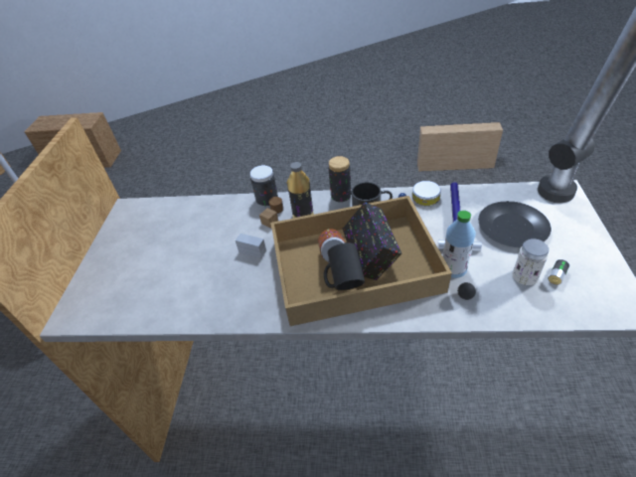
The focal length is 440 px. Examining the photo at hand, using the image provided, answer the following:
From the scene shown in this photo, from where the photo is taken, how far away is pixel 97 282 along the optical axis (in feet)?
3.989

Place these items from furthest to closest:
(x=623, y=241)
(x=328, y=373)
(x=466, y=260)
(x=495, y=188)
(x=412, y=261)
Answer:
(x=623, y=241), (x=328, y=373), (x=495, y=188), (x=412, y=261), (x=466, y=260)

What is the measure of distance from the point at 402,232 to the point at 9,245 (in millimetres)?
988

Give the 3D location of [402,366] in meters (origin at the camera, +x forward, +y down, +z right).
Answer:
(1.921, 0.561, 0.373)

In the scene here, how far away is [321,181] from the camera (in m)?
2.909

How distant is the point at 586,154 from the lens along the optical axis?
1.182 metres

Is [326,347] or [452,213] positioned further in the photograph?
[326,347]

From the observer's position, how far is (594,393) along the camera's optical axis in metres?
1.764

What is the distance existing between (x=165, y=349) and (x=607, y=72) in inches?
68.55

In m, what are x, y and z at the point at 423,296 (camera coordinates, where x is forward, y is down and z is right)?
(1.078, 0.143, 0.261)

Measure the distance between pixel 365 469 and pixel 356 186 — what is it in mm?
1079

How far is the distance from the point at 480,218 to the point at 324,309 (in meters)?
0.539

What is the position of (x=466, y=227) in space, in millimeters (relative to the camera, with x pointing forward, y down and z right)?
(1014, -27, 345)

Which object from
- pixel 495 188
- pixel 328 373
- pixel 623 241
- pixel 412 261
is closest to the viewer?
pixel 412 261

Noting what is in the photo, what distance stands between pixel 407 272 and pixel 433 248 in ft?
0.305

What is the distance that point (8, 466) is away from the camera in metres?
1.764

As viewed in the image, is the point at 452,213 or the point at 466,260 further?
the point at 452,213

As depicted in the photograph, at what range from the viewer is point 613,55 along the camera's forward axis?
98.5 centimetres

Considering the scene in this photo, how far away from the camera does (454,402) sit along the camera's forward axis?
1786 millimetres

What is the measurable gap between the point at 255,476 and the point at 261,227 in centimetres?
99.7

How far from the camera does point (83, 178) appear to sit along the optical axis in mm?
1303

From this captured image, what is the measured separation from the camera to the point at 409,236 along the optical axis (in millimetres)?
1233
